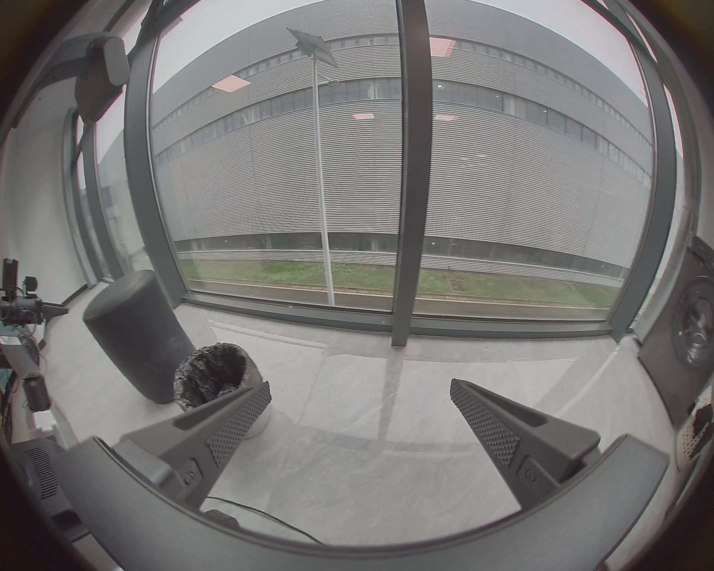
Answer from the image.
1. Is the gap between the camera and pixel <208, 327> smaller than 60 cm?
a. No
b. Yes
a
2. Work out which of pixel <289, 415> and pixel <399, 364> is closer to the camera.
a. pixel <289, 415>
b. pixel <399, 364>
a
3. Looking at this photo, what's the depth of pixel <317, 228>?
a. 122.8 cm
b. 75.6 cm
b
